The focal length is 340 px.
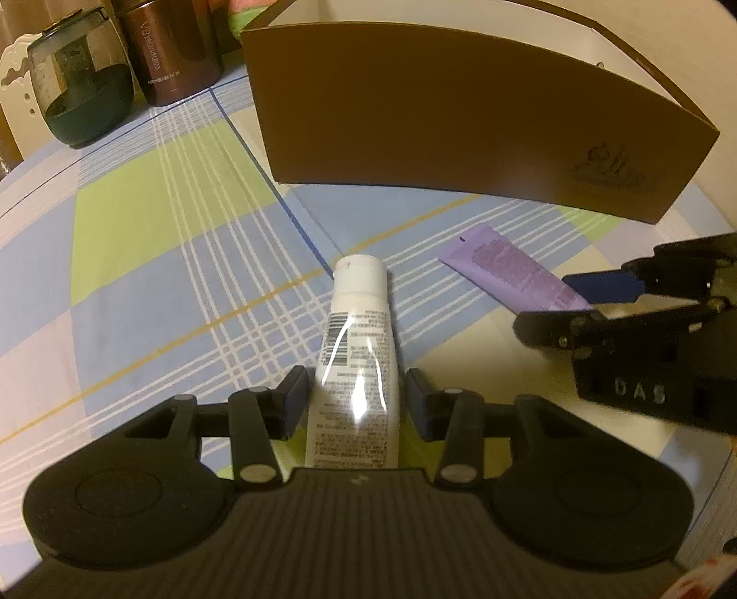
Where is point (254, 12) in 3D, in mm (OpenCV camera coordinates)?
(-121, -324, 285)

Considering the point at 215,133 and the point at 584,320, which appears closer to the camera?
the point at 584,320

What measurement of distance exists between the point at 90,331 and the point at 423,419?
208 millimetres

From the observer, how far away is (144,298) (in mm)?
188

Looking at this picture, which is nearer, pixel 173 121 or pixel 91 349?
pixel 91 349

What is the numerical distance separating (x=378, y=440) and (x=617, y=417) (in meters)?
0.142

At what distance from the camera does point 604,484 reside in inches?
1.85

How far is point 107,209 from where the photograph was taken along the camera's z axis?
0.750ft

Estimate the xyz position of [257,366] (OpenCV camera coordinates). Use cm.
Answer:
(-5.2, 3.8, 16.9)

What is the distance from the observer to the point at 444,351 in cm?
17.3

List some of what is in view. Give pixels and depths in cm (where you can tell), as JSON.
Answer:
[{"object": "white tube", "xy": [357, 364], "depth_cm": 14.6}, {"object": "brown canister", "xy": [175, 46], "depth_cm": 26.6}, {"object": "dark glass jar", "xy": [78, 88]}]

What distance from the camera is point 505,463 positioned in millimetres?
138

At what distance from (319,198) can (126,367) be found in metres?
0.166

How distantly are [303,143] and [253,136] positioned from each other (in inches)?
3.92

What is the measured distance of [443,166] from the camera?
0.211 meters

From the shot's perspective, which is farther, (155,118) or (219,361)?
(155,118)

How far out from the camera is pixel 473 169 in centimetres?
21.0

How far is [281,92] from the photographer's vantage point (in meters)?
0.168
